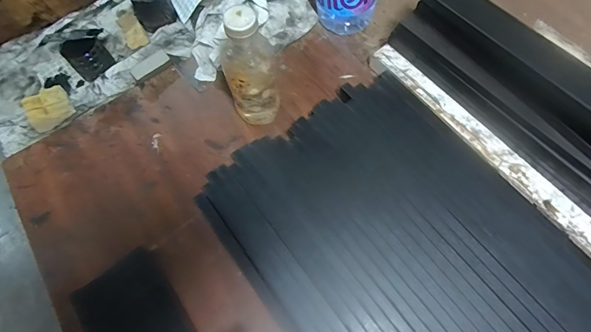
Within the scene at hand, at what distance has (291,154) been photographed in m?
0.535

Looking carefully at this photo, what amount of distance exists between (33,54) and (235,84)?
1.556ft

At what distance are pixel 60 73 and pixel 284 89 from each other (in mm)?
425

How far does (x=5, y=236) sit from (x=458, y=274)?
1777mm

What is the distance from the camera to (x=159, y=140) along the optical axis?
1.990 feet

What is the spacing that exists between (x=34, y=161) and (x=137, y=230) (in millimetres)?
223

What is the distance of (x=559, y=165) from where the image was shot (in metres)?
0.487

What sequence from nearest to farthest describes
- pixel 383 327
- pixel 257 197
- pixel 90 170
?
pixel 383 327
pixel 257 197
pixel 90 170

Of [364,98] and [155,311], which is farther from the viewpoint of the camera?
[364,98]

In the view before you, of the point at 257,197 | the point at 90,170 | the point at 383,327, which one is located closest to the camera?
the point at 383,327

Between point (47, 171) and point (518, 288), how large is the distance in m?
0.703

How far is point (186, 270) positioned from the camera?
0.529 meters

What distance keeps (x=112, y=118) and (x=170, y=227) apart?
8.93 inches

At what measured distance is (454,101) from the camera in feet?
1.822

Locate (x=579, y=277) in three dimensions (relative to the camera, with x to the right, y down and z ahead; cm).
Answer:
(36.0, 14.2, 46.7)

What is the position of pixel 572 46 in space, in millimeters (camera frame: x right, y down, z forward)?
(374, -162, 497)

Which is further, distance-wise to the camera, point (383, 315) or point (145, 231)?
point (145, 231)

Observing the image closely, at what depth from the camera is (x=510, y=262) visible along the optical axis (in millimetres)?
473

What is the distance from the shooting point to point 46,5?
69.1 centimetres

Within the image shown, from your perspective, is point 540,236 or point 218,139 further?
point 218,139

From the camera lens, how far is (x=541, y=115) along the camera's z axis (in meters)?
0.481

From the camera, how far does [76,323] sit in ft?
1.578

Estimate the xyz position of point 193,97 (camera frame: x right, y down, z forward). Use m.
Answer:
(-0.176, -0.119, 0.636)
